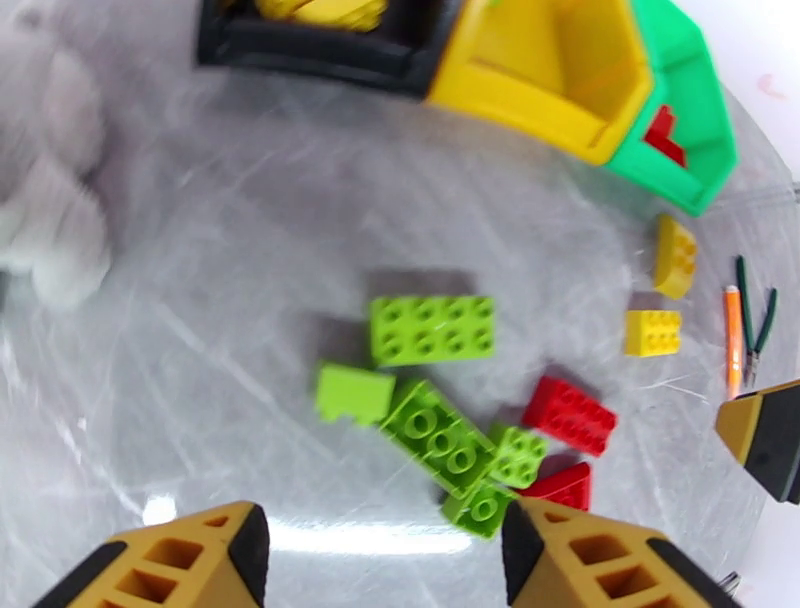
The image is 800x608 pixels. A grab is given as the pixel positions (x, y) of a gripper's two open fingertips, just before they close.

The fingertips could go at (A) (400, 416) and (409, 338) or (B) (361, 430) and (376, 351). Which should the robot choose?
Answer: B

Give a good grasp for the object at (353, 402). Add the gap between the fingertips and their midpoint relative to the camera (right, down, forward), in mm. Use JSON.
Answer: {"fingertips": [[294, 373], [394, 386]], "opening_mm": 50, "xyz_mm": [-21, 33, 202]}

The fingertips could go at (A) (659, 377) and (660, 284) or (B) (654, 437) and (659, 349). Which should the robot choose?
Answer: A

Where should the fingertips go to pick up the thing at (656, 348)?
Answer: [[646, 366], [648, 297]]

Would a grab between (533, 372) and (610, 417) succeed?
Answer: Yes

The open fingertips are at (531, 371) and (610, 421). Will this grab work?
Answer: Yes

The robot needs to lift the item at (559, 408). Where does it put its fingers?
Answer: [[549, 456], [584, 379]]

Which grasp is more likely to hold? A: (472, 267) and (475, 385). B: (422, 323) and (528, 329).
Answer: A

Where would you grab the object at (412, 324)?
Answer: [[433, 283], [438, 372]]

